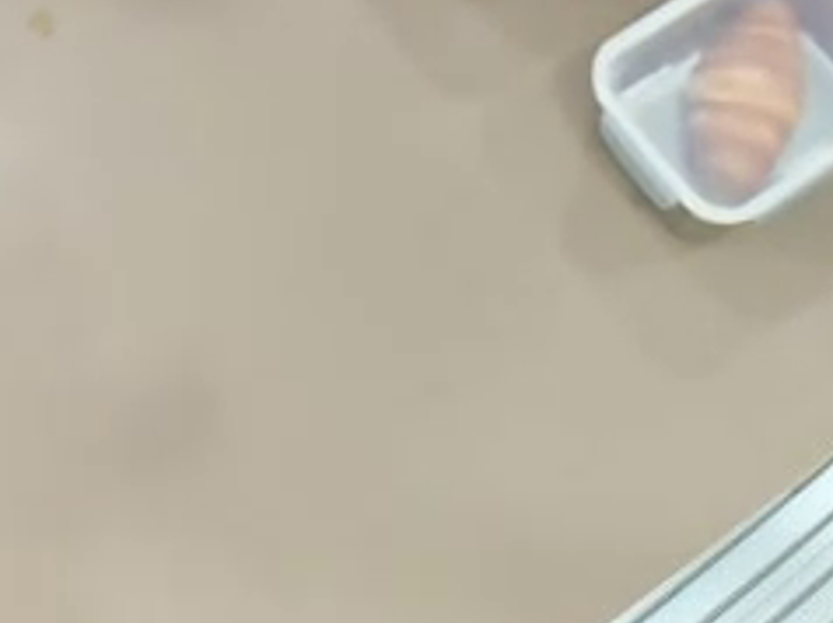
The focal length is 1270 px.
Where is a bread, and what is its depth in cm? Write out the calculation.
Position in the image: (747, 82)
Endpoints: (687, 99), (803, 99)
Apparent span = 803 - 687 = 116 px
True span ≈ 7.1 cm
Depth = focal length * true span / apparent span = 1270 * 7.1 / 116 = 77.7 cm
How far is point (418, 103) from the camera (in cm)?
76.3
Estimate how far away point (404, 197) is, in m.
0.745
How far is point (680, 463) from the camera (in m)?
0.712
